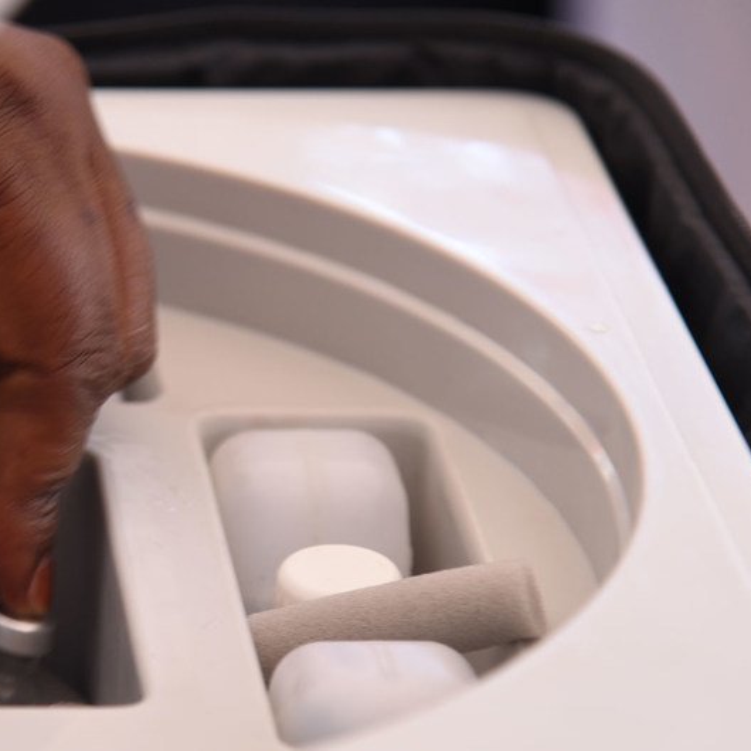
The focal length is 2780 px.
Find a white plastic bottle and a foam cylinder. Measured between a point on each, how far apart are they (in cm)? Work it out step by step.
White plastic bottle: pixel (306, 500), depth ~ 64.1 cm
Foam cylinder: pixel (413, 614), depth ~ 59.3 cm
Gap across the image ~ 2.8 cm
Depth gap = 64.1 - 59.3 = 4.8 cm
Distance = sqrt(gap across the image**2 + depth gap**2) = sqrt(2.8**2 + 4.8**2) = 5.6 cm
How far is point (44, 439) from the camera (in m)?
0.606
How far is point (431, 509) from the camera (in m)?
0.668
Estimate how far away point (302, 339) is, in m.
0.712
